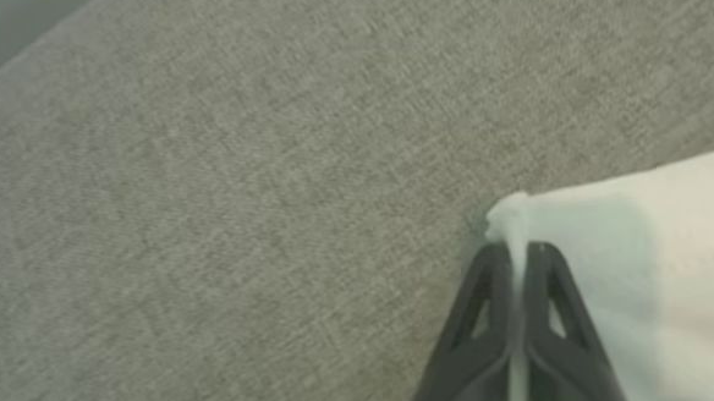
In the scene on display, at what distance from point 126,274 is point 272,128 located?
39 mm

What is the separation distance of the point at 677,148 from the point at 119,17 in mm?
127

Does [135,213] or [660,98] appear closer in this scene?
[660,98]

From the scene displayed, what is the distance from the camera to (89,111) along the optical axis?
143 mm

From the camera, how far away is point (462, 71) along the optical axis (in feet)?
0.373

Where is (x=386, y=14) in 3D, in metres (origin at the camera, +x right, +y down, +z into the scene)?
(0.006, -0.038, 0.124)

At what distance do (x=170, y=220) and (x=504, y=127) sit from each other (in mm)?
66

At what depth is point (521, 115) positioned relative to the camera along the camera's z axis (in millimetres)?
107

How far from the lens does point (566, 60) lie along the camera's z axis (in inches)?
4.23

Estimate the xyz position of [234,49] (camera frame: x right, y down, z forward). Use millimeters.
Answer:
(-24, -31, 134)

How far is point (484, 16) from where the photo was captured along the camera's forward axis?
11.6cm

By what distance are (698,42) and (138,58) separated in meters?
0.117

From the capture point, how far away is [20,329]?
12.9 cm

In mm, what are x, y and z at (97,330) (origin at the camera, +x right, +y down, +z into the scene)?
(-47, 25, 123)

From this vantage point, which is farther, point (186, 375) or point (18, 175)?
point (18, 175)

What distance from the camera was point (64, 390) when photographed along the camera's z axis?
12.2cm

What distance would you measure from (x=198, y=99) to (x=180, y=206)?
0.023 meters

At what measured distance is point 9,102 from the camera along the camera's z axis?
15.5 cm

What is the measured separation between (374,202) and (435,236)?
0.013 metres

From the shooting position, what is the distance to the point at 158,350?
0.386 feet

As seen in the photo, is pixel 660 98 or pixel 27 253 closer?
pixel 660 98
